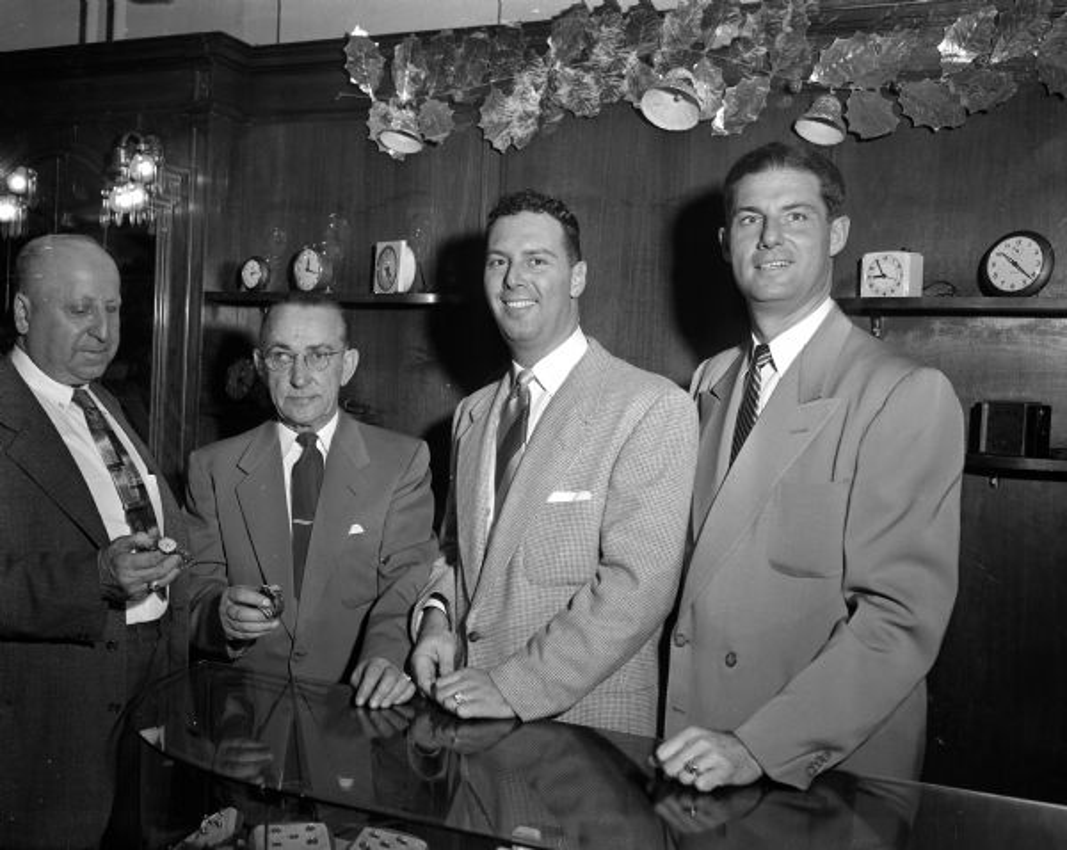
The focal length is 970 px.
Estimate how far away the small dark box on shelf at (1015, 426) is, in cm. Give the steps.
Edges: (968, 429), (1051, 429)
Physical size ≈ 25.6 cm
Apparent size = 1051 - 968 = 83 px
Depth = focal length × physical size / apparent size = 970 × 25.6 / 83 = 299.2 cm
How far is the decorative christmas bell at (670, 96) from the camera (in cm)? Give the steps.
Edges: (638, 104), (702, 104)
Physical size ≈ 22.7 cm
Apparent size = 702 - 638 = 64 px
Depth = focal length × physical size / apparent size = 970 × 22.7 / 64 = 344.0 cm
